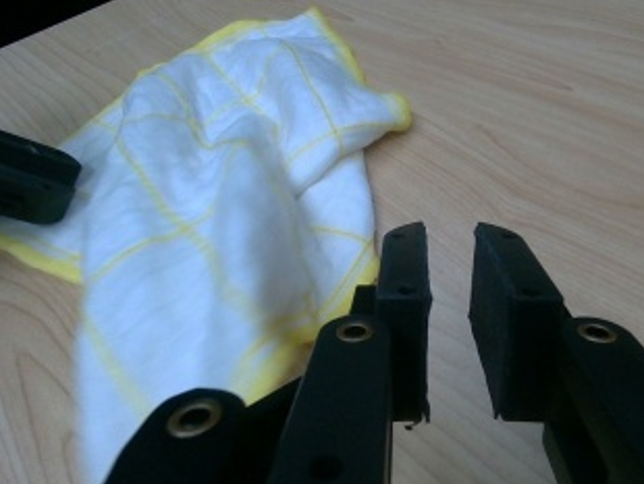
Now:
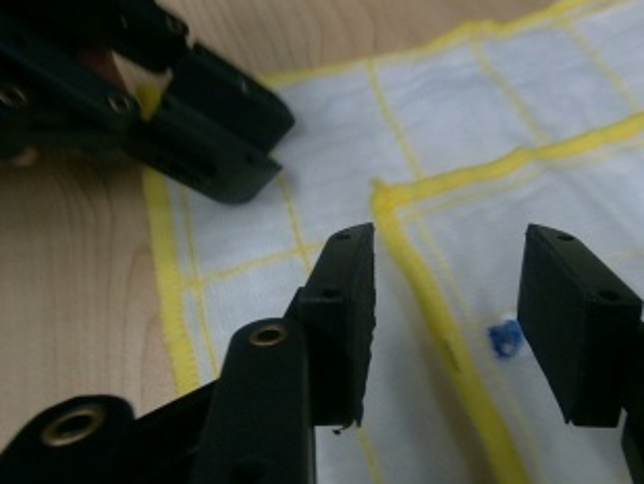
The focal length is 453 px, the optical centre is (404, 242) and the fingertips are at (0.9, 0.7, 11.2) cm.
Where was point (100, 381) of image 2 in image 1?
out of view
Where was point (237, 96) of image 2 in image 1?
[30, 155]
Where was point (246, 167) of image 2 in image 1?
[46, 193]
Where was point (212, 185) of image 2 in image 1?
[25, 209]
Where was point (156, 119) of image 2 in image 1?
out of view
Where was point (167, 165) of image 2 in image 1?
out of view
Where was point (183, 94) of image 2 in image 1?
out of view
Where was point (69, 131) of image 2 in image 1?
out of view
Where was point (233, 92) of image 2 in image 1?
[26, 154]
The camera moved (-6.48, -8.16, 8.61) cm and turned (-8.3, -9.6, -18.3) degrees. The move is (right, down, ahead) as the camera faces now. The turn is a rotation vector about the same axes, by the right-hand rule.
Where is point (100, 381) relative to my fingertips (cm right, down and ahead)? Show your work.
In image 1: out of view, so can't triangulate
Depth ≈ 13.5 cm
Right of the camera = (x − centre x) × depth / focal length = (100 − 404) × 13.5 / 453 = -9.1 cm
Down from the camera = (y − centre y) × depth / focal length = (381 − 242) × 13.5 / 453 = 4.1 cm
Offset = (right, down, depth) − fingertips = (-9.1, 4.1, 13.5) − (0.9, 0.7, 11.2) = (-10.0, 3.4, 2.3) cm
Between the fingers? no
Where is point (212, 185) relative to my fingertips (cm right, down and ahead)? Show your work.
In image 1: (25, 209)
Lens distortion: small
With the camera's turn undone = (25, 209) rotated by (8.3, 9.6, 18.3) degrees = (163, 52)
Parallax in y = 52 − 185 = -133 px
Pixels from centre = 52 − 242 = -190 px
Depth = (focal length × move down − pixels from centre × move ahead) / parallax = (453 × (-8.16) − (-190) × 8.61) / (-133) = (-3696.48 − (-1635.9)) / (-133) = -2060.58 / (-133) = 15.5 cm
Right of the camera = (x − centre x) × depth / focal length = (212 − 404) × 15.5 / 453 = -6.6 cm
Down from the camera = (y − centre y) × depth / focal length = (185 − 242) × 15.5 / 453 = -2.0 cm
Offset = (right, down, depth) − fingertips = (-6.6, -2.0, 15.5) − (0.9, 0.7, 11.2) = (-7.5, -2.7, 4.3) cm
Between the fingers? no
